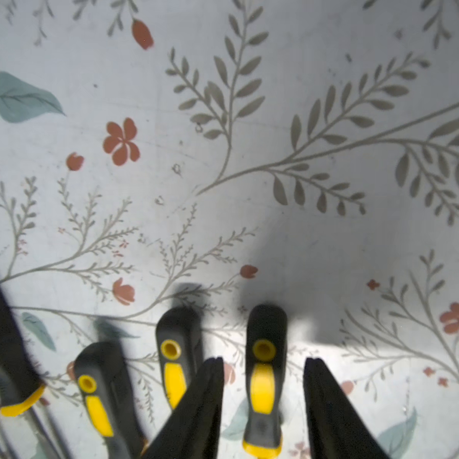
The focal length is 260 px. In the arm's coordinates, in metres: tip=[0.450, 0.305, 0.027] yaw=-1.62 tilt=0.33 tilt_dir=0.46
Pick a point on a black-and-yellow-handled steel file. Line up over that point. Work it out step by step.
Black-and-yellow-handled steel file: pixel (266, 352)
Spot straight below the gripper: (267, 371)
Offset right in the image ≈ 0.000 m
Offset up in the image ≈ 0.008 m
Image right, in the arm's axes = (cos(yaw), sin(yaw)) = (cos(-1.62), sin(-1.62)) = (-0.049, -0.999)
Image up, in the arm's axes = (-sin(yaw), cos(yaw)) = (0.999, -0.049)
Move = offset right × image right + offset up × image up = 0.000 × (-0.049, -0.999) + 0.008 × (0.999, -0.049) = (0.008, 0.000) m
Target = tip + move = (0.450, 0.305) + (0.008, 0.000) = (0.458, 0.305) m
Distance to move = √(0.008² + 0.000²) = 0.008 m
Lined up before the move (within 0.02 m)? 0.008 < 0.02, so yes
